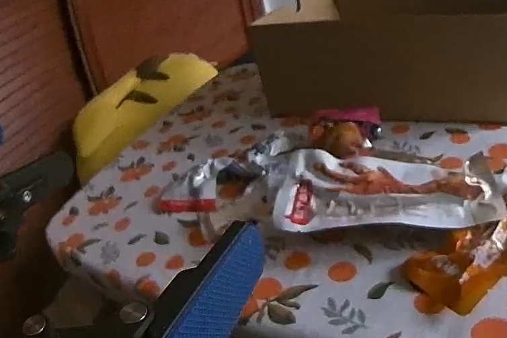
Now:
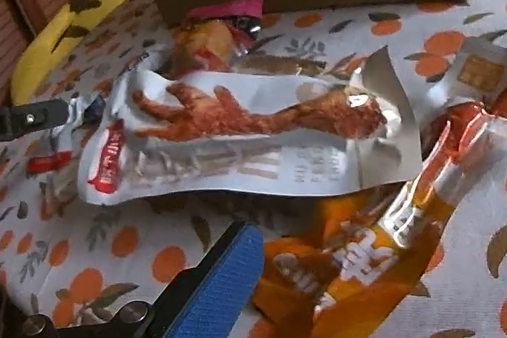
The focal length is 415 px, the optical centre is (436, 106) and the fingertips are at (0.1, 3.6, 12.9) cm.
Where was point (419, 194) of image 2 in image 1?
[506, 227]
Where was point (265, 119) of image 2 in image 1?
[418, 186]
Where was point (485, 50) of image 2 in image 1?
out of view
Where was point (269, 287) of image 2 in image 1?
[427, 274]
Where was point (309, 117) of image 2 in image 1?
[445, 186]
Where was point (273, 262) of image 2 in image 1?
[431, 260]
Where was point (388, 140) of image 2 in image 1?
[485, 201]
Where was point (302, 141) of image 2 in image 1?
[438, 199]
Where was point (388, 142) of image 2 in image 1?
[486, 202]
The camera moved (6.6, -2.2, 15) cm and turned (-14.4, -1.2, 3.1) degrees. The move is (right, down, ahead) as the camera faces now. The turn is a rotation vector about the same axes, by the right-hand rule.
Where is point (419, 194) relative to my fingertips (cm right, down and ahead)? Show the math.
Match in image 1: (506, 227)
Lens distortion: small
Corrected for the turn = (506, 227) rotated by (14.4, 1.2, -3.1) degrees = (516, 116)
Shift in x = 516 − 419 = 97 px
Pixels from centre = 516 − 436 = 80 px
Depth = (focal length × move right − pixels from centre × move ahead) ÷ shift = (415 × 6.6 − 80 × 15) ÷ 97 = (2739 − 1200) ÷ 97 = 1539 ÷ 97 = 15.9 cm
Right of the camera = (x − centre x) × depth ÷ focal length = (419 − 436) × 15.9 ÷ 415 = -0.7 cm
Down from the camera = (y − centre y) × depth ÷ focal length = (194 − 106) × 15.9 ÷ 415 = 3.4 cm
From the fingertips = (right, down, depth) − fingertips = (-0.7, 3.4, 15.9) − (0.1, 3.6, 12.9) = (-0.8, -0.2, 3.0) cm
If I closed now, would that point be between the fingertips? no
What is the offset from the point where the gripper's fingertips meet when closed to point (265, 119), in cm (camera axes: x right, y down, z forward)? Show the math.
Match in image 1: (418, 186)
Lens distortion: large, but it mostly cancels out here
Corrected for the turn = (418, 186) rotated by (14.4, 1.2, -3.1) degrees = (428, 81)
Shift in x = 428 − 265 = 163 px
Pixels from centre = 428 − 436 = -8 px
Depth = (focal length × move right − pixels from centre × move ahead) ÷ shift = (415 × 6.6 − (-8) × 15) ÷ 163 = (2739 − (-120)) ÷ 163 = 2859 ÷ 163 = 17.5 cm
Right of the camera ≈ -7.7 cm
Down from the camera ≈ 0.6 cm
From the fingertips = (right, down, depth) − fingertips = (-7.7, 0.6, 17.5) − (0.1, 3.6, 12.9) = (-7.8, -3.0, 4.6) cm
If I closed now, would that point be between the fingertips? no
